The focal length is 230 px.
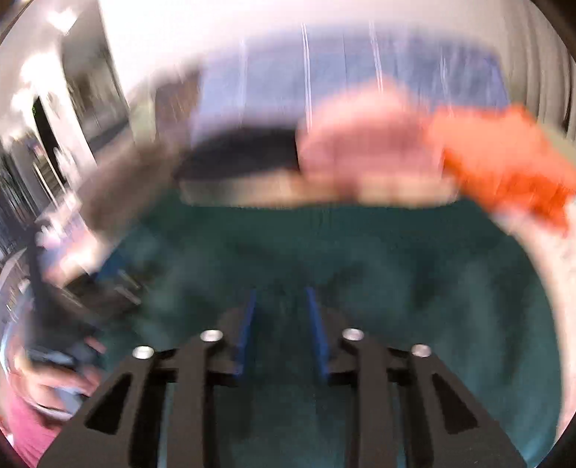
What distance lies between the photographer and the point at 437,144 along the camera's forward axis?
0.285 metres

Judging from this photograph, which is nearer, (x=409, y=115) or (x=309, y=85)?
(x=409, y=115)

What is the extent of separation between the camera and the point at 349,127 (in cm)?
28.5

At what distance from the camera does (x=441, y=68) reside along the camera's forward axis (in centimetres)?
62.3

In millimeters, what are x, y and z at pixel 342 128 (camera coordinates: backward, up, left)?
(-287, 145, -76)

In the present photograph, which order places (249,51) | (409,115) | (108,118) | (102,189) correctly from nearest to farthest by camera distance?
(409,115) < (102,189) < (249,51) < (108,118)

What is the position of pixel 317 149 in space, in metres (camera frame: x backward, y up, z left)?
(-0.309, 0.121, -0.042)

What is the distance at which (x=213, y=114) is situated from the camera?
959mm

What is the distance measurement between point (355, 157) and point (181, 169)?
0.935 feet

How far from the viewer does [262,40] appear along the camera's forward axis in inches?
32.74

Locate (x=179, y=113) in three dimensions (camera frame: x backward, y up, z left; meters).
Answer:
(-1.041, 0.674, 0.605)

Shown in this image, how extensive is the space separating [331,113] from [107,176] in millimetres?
434

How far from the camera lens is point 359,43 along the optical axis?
717 millimetres

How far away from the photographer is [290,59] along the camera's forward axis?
819 millimetres

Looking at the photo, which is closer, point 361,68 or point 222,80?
point 361,68

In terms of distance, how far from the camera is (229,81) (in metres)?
0.914

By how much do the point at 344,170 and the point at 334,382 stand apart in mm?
297

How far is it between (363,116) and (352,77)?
71.3 cm

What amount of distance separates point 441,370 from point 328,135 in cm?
30.4

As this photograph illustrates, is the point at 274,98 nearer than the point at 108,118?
Yes

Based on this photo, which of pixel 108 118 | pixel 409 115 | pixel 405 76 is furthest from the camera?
pixel 108 118

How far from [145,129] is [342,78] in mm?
1184

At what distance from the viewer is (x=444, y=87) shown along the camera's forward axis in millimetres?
647
